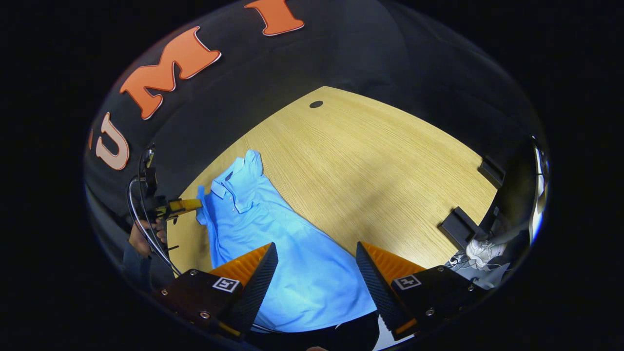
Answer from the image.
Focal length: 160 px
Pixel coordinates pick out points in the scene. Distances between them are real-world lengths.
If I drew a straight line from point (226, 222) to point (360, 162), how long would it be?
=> 35.1 cm
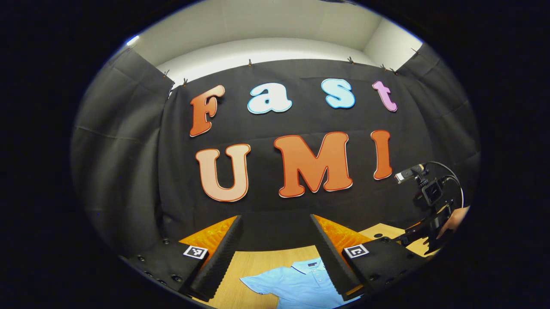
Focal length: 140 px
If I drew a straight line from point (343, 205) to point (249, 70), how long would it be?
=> 112.6 cm
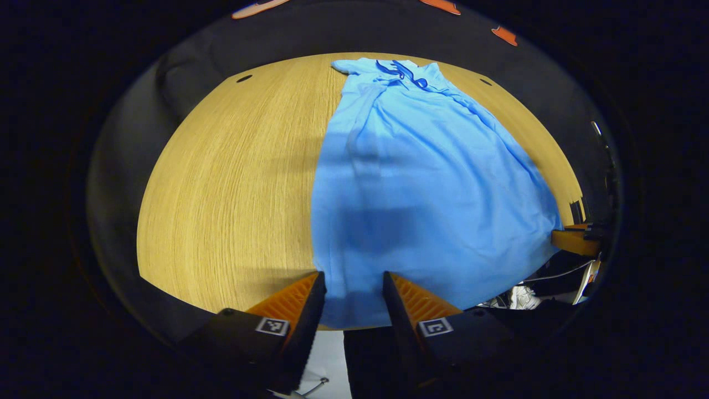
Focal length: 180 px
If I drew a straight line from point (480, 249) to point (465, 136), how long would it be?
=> 18.2 cm
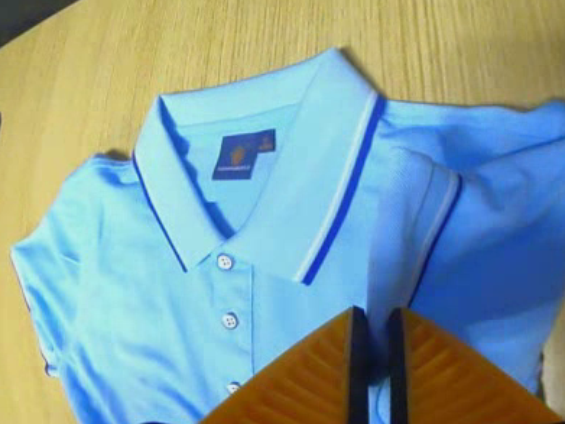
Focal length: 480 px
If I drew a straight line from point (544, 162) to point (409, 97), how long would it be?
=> 8.0 cm
